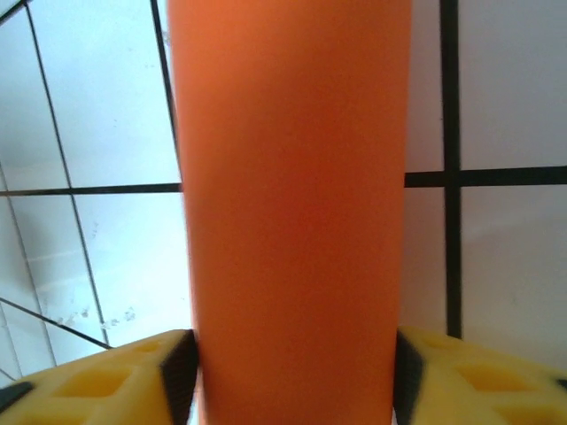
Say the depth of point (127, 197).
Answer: 0.168 m
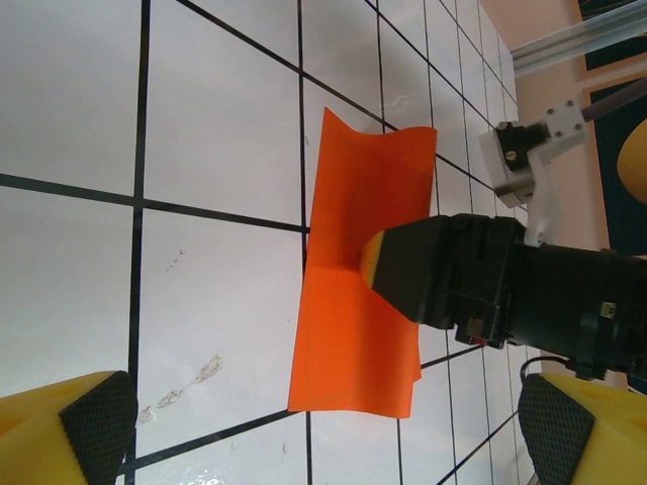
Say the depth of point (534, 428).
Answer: 0.088 m
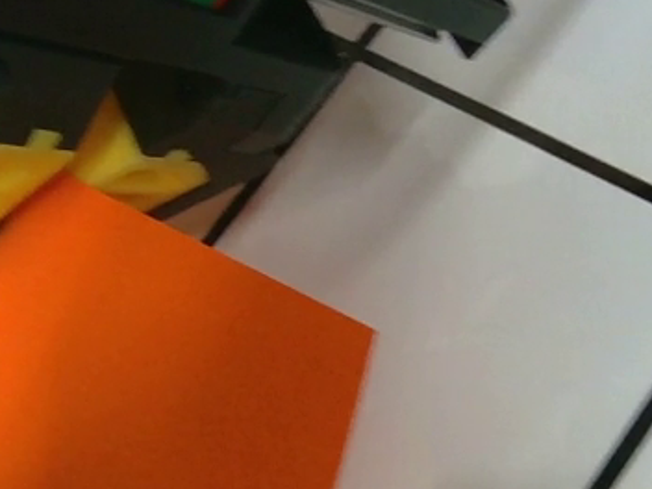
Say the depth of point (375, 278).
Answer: 0.162 m
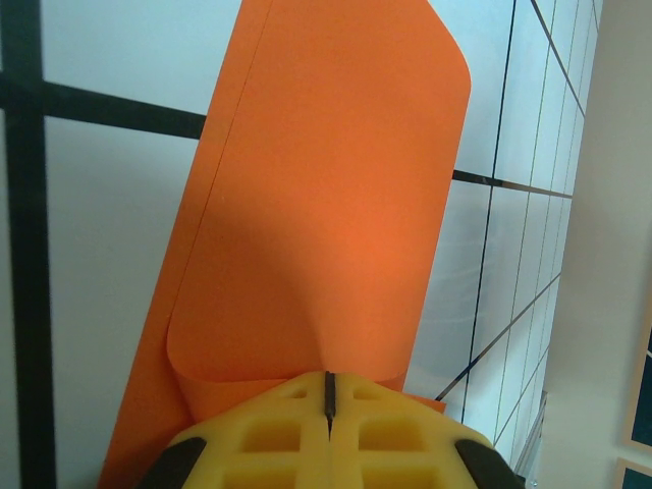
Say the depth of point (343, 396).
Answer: 0.078 m
